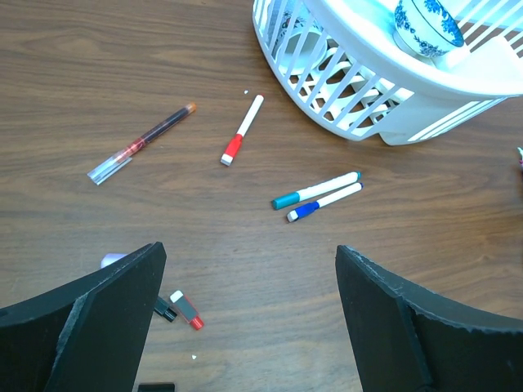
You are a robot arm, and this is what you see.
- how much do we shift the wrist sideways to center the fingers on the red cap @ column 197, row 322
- About 5.5 centimeters to the left.
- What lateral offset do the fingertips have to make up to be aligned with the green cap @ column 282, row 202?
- Something like 2.7 centimeters to the right.
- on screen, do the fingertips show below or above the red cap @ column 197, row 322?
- In the photo, the fingertips are above the red cap @ column 197, row 322.
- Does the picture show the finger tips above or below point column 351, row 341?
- The finger tips appear above point column 351, row 341 in the picture.
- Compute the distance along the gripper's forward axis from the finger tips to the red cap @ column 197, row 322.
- 2.9 centimeters from the fingertips.
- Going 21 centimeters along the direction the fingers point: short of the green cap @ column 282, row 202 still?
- Nope
